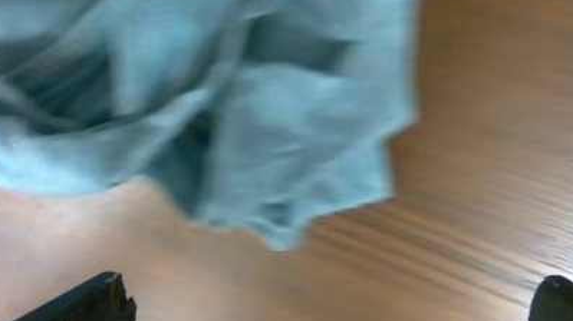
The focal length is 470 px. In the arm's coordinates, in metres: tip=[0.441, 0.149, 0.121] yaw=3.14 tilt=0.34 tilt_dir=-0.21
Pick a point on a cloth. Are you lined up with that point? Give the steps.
Cloth: at (164, 35)
Spot straight below the gripper: (426, 111)
Gap right in the image ≈ -0.083 m
Gap up in the image ≈ 0.039 m
Image right, in the arm's axes = (cos(yaw), sin(yaw)) = (cos(3.14), sin(3.14)) = (-1.000, 0.002)
Image up, in the arm's axes = (-sin(yaw), cos(yaw)) = (-0.002, -1.000)
Move = gap right × image right + gap up × image up = -0.083 × (-1.000, 0.002) + 0.039 × (-0.002, -1.000) = (0.083, -0.039) m
Target = tip + move = (0.441, 0.149) + (0.083, -0.039) = (0.524, 0.110) m
Distance to move = √(0.083² + (-0.039)²) = 0.092 m
Lined up (within 0.02 m)? 0.092 ≥ 0.02, so no
